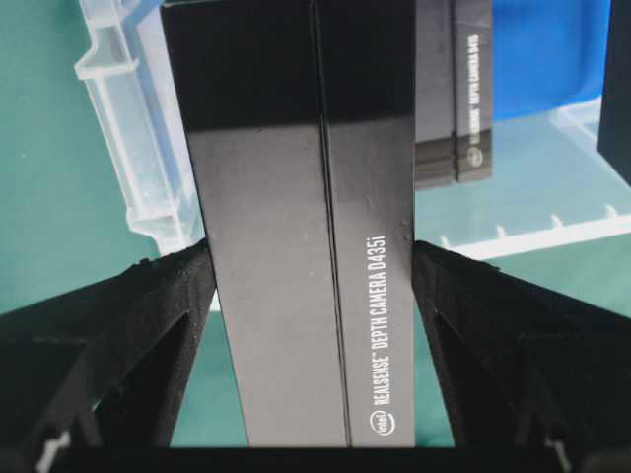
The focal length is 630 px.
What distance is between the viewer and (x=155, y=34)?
12.62 inches

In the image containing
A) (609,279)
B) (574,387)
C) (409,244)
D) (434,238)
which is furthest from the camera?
(609,279)

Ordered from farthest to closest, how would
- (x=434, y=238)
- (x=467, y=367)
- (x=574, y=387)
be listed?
1. (x=434, y=238)
2. (x=467, y=367)
3. (x=574, y=387)

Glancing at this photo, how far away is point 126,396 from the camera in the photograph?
131 millimetres

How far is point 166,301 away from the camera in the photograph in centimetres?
12.8

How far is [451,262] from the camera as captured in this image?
0.448ft

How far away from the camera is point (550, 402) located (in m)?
0.086

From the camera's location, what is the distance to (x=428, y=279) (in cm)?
14.5

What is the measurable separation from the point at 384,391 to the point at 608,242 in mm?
449

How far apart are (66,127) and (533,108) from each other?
332 millimetres

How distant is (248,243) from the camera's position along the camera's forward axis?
0.155 meters

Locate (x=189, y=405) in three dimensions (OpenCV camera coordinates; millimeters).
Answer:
(-105, 157, 568)

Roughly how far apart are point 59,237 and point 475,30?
0.331 metres

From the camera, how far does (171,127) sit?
32.1 centimetres

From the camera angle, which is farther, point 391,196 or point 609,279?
point 609,279

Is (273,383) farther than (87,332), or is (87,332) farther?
(273,383)

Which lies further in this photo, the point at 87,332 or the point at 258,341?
the point at 258,341

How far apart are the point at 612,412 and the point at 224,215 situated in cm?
9.4

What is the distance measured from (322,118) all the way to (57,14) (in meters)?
0.324

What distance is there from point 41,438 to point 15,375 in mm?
11

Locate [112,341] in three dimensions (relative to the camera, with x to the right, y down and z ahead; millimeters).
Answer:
(-32, 18, 104)

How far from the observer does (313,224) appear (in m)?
0.153

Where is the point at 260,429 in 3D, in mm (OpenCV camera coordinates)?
(-13, 57, 182)
